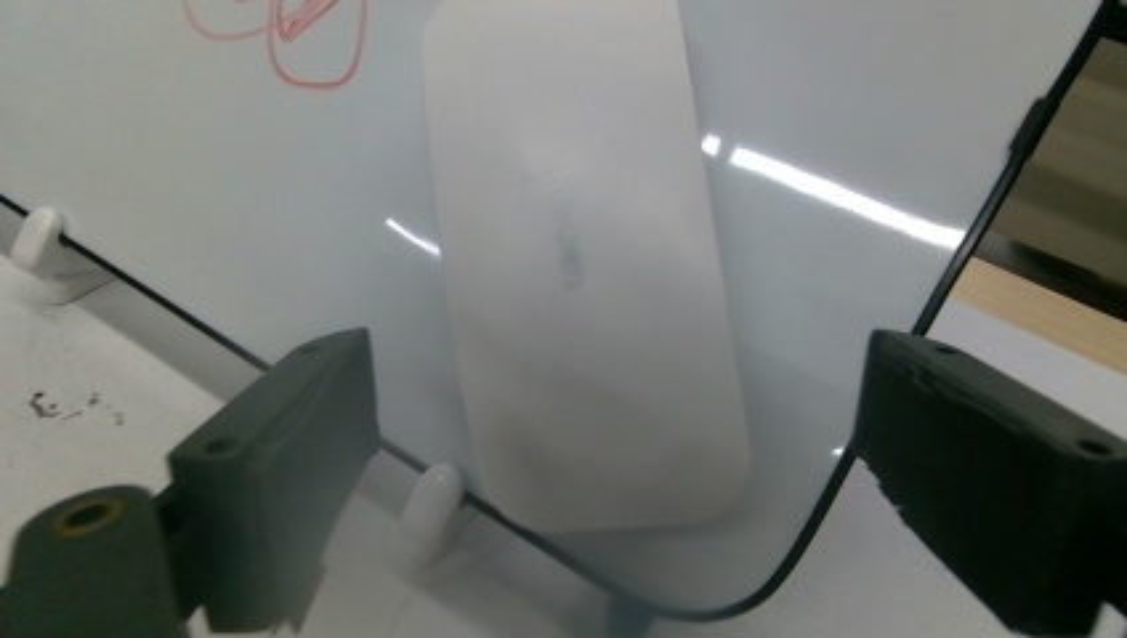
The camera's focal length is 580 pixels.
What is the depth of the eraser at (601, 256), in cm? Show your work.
Real size ≈ 7.0 cm
Edges: (446, 281), (716, 238)
Size in pixels = sqrt((716 - 446)^2 + (281 - 238)^2) = 273 px
Distance = focal length * real size / size in pixels = 580 * 7.0 / 273 = 14.9 cm
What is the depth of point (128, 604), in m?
0.048
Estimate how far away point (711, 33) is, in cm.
14.3
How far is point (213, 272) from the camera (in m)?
0.179
